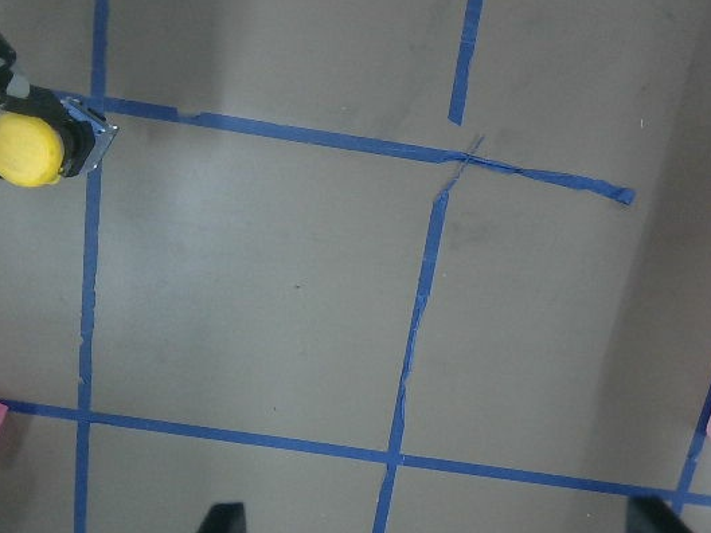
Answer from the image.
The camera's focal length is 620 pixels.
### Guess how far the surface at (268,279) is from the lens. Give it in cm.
45.8cm.

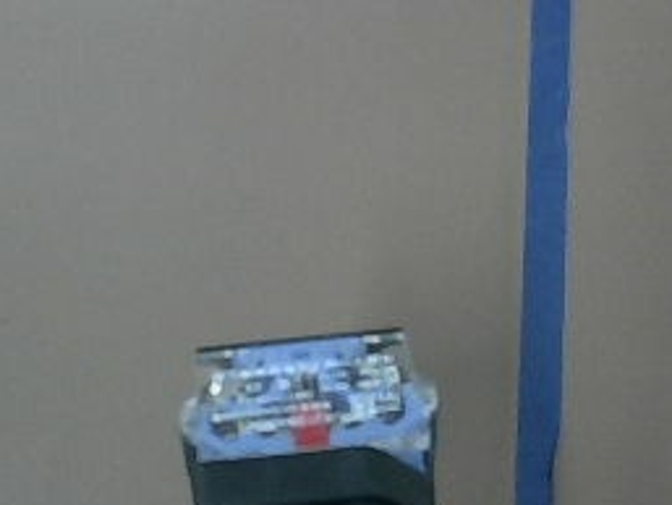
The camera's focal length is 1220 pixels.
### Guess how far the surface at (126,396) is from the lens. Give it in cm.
27.1cm.

